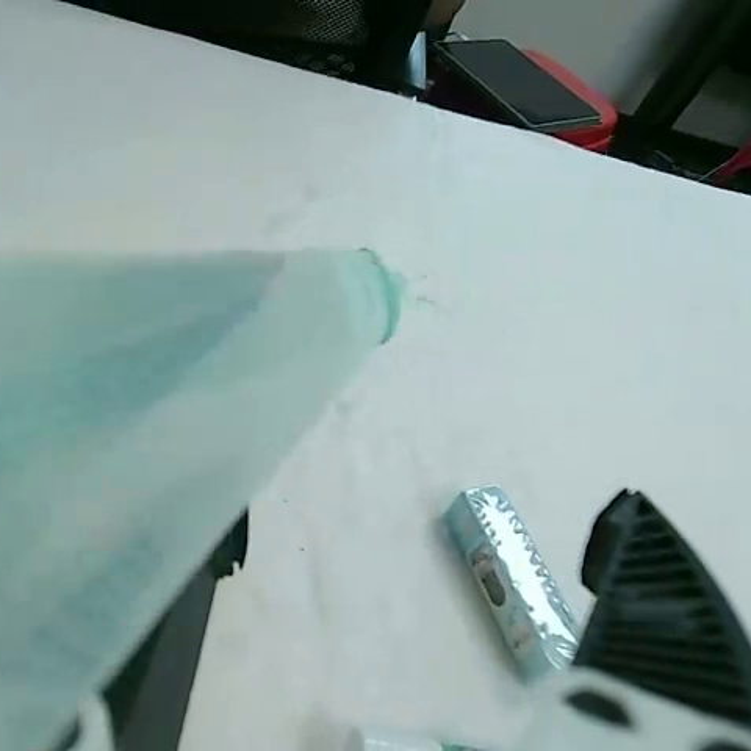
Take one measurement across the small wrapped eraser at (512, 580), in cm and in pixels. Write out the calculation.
Real size ≈ 2.0 cm
Opposite edges: (483, 595), (543, 565)
Size in the image = √((543 − 483)² + (595 − 565)²) = 67 px
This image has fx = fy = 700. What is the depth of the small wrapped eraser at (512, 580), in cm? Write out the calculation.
Depth = focal length × real size / size in the image = 700 × 2.0 / 67 = 20.9 cm
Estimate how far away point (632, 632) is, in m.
0.070
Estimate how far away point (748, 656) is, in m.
0.065
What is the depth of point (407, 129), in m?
0.387
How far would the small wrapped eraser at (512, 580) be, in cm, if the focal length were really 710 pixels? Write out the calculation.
Depth = focal length × real size / size in the image = 710 × 2.0 / 67 = 21.2 cm
